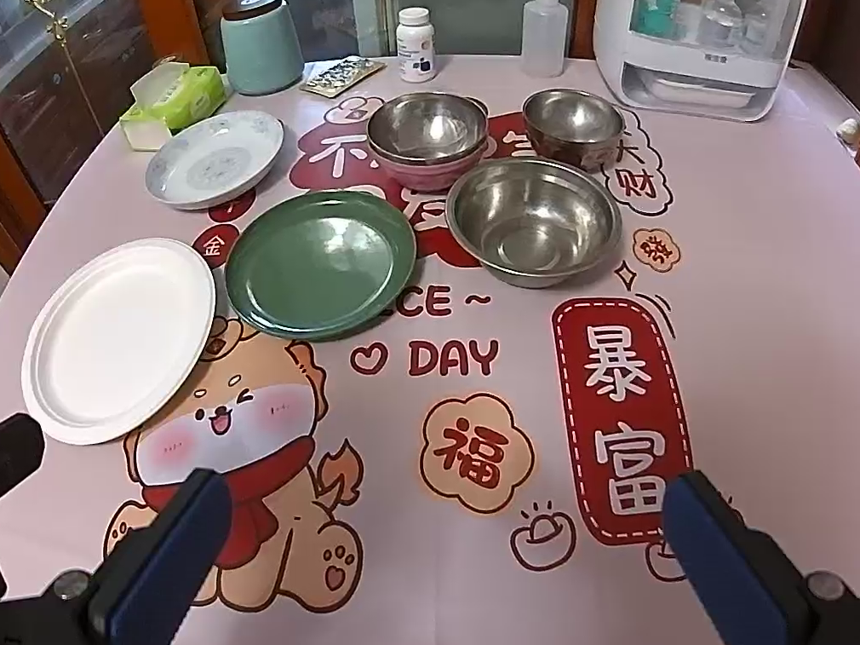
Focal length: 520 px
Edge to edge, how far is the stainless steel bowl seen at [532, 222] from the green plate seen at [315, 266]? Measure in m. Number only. 0.035
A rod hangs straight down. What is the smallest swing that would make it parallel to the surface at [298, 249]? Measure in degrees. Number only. 81
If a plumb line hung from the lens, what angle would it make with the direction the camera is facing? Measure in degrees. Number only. 35
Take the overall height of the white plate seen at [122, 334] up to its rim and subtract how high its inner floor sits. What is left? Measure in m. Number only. 0.018
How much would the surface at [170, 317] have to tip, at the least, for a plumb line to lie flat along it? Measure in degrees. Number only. 83
